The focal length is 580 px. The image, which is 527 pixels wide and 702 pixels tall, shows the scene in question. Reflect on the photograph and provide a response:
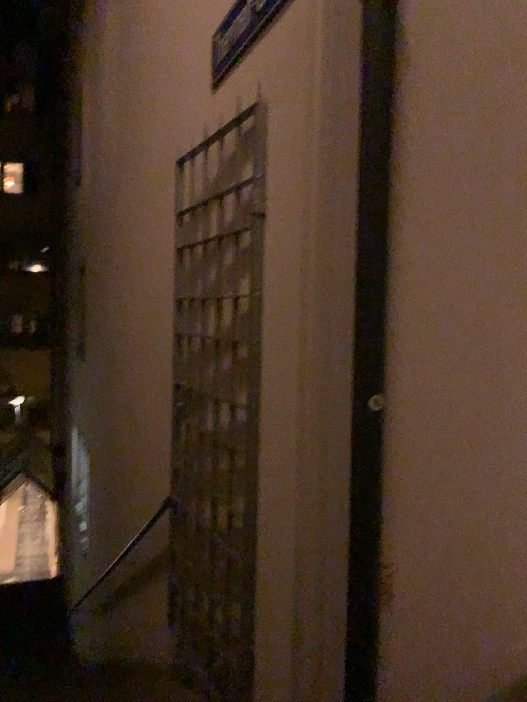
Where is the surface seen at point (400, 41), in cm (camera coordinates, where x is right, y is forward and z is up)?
(41, 173, 89)

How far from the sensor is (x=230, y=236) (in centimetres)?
204

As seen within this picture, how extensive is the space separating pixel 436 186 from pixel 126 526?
122 inches

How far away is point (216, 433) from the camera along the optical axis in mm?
2166

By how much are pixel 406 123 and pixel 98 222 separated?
3.40m

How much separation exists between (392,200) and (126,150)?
2849 millimetres

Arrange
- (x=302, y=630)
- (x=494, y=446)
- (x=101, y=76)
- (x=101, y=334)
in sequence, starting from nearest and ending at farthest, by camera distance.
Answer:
(x=302, y=630), (x=494, y=446), (x=101, y=334), (x=101, y=76)

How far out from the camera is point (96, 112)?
4.99m

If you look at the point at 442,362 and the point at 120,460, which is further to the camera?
the point at 120,460

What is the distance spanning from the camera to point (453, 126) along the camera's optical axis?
6.26 ft

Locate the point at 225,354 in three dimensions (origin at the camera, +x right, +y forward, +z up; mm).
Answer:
(-134, 2100, -38)

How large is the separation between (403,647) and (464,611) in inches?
13.5

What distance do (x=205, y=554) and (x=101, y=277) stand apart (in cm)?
278

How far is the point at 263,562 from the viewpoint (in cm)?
178

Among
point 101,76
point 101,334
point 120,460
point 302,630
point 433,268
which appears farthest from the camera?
point 101,76

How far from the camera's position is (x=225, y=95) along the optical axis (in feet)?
6.95

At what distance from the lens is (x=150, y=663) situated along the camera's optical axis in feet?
10.1

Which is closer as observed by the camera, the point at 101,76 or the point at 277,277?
the point at 277,277

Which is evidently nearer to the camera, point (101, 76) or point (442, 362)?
point (442, 362)

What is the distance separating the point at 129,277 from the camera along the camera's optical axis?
395 cm

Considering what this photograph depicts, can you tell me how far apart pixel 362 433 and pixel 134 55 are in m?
3.40

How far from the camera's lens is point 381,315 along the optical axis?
1671mm

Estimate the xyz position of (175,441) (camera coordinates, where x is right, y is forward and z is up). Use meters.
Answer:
(-0.40, 2.72, -0.46)
